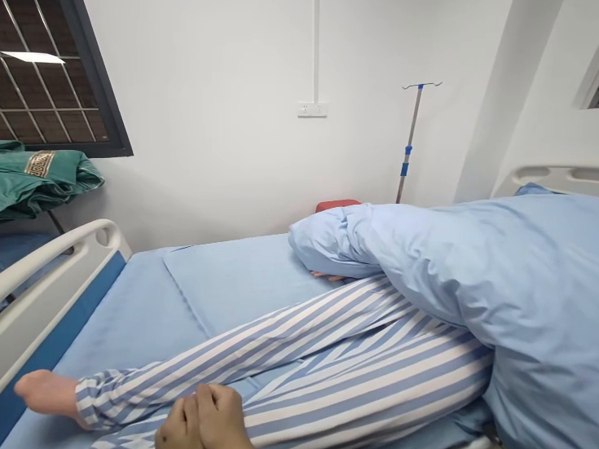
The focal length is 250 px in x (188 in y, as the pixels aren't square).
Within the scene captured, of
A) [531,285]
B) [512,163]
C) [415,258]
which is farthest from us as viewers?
[512,163]

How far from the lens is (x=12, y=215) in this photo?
93.7 cm

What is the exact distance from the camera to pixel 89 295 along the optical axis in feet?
2.399

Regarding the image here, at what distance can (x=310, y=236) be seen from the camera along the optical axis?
805 mm

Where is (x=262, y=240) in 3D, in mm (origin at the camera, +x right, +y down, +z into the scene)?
(-171, 94, 1145)

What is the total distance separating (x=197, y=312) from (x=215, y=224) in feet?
3.153

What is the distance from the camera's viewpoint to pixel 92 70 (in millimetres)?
998

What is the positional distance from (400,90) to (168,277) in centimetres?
159.7

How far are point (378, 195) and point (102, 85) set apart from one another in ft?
5.393

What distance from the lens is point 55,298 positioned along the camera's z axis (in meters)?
0.597

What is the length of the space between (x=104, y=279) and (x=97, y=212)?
2.702ft

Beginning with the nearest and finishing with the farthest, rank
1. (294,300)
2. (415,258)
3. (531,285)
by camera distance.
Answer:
1. (531,285)
2. (415,258)
3. (294,300)

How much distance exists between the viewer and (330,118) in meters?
1.413

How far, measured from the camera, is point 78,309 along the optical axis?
0.679 m

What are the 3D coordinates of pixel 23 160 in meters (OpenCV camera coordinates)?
(-1.031, -0.313, 0.880)

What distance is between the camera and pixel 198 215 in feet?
5.494

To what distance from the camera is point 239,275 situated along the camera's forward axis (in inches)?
35.48

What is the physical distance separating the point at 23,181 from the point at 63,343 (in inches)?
30.36

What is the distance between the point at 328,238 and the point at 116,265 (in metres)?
0.775

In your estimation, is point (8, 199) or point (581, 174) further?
point (581, 174)

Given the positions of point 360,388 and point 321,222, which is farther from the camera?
point 321,222

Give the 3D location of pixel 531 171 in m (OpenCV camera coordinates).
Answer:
(1.187, -0.360, 1.312)
